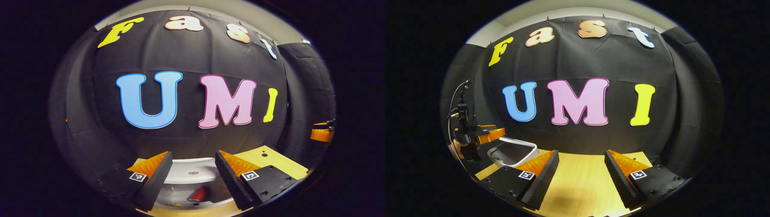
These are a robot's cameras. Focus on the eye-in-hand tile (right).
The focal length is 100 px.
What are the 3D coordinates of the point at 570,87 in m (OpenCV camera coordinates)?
(-0.045, -0.150, 0.528)

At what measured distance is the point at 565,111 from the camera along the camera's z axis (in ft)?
1.884

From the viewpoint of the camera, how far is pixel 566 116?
22.96 inches

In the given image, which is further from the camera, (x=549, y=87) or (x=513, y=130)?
(x=513, y=130)

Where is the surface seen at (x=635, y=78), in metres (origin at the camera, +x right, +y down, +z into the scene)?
(0.348, -0.224, 0.487)

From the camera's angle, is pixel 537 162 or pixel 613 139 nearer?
pixel 537 162

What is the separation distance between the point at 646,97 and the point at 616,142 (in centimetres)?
41.8

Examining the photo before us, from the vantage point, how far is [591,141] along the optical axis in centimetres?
64.0

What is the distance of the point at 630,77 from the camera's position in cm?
48.7

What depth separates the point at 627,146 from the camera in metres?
0.631

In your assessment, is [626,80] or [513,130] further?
[513,130]

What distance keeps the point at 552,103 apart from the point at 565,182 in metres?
0.546

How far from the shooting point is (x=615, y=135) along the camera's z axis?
605 millimetres

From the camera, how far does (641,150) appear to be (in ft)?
2.078

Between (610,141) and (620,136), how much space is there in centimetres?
8.4

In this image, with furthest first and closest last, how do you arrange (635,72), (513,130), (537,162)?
(513,130), (635,72), (537,162)

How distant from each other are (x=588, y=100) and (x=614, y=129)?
275 mm

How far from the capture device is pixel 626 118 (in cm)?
56.2

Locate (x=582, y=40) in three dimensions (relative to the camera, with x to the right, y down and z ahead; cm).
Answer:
(2.7, -51.5, 46.2)

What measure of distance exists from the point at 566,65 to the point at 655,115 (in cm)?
71.8

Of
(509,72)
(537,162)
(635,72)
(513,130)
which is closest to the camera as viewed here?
(537,162)

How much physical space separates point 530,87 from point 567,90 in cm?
25.2

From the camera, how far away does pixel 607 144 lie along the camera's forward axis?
25.18 inches
